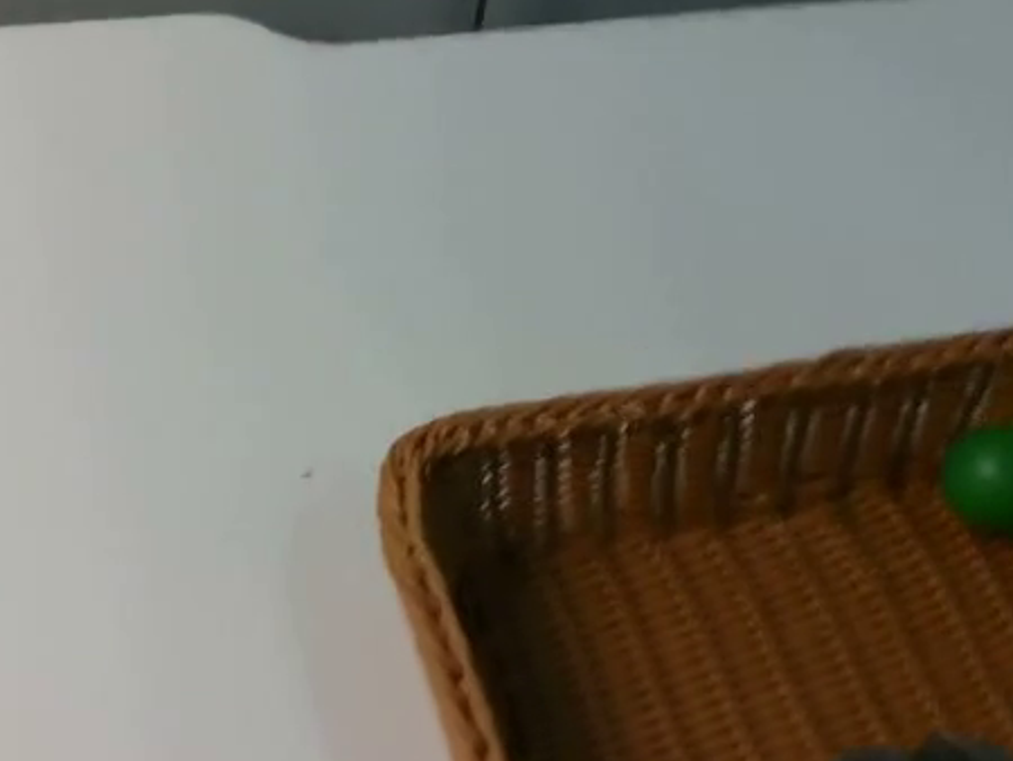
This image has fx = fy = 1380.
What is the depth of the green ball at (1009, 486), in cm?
51.1
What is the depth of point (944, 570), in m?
0.518
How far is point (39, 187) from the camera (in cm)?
60.5
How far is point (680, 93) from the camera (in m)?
0.691
